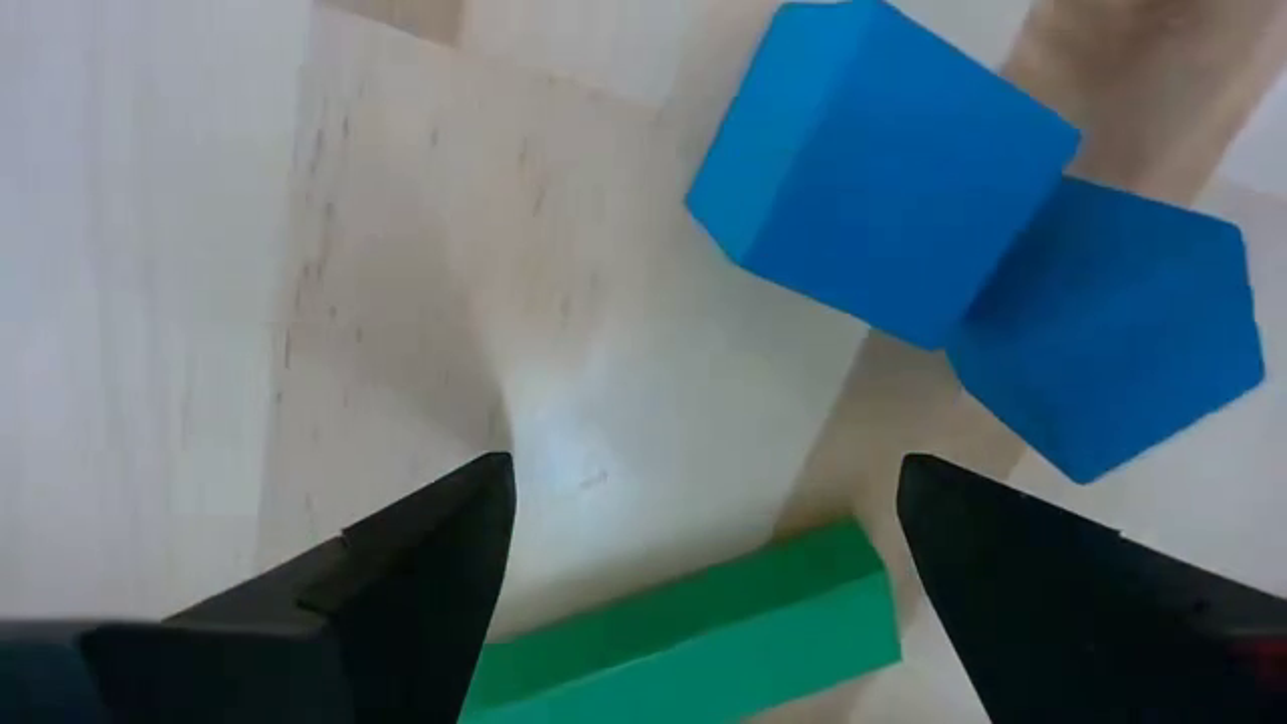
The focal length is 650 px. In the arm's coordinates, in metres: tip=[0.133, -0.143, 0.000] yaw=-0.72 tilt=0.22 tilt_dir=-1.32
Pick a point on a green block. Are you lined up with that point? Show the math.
Green block: pixel (694, 634)
Going straight down, the gripper lands at: (693, 443)
Offset right in the image ≈ -0.002 m
Offset up in the image ≈ -0.034 m
Image right, in the arm's axes = (cos(yaw), sin(yaw)) = (cos(-0.72), sin(-0.72)) = (0.752, -0.659)
Image up, in the arm's axes = (-sin(yaw), cos(yaw)) = (0.659, 0.752)
Move = offset right · image right + offset up · image up = -0.002 · (0.752, -0.659) + (-0.034) · (0.659, 0.752) = (-0.024, -0.024) m
New position = tip + move = (0.133, -0.143) + (-0.024, -0.024) = (0.109, -0.167) m
Length of the move = √((-0.024)² + (-0.024)²) = 0.034 m
Lined up (within 0.02 m)? 0.034 ≥ 0.02, so no
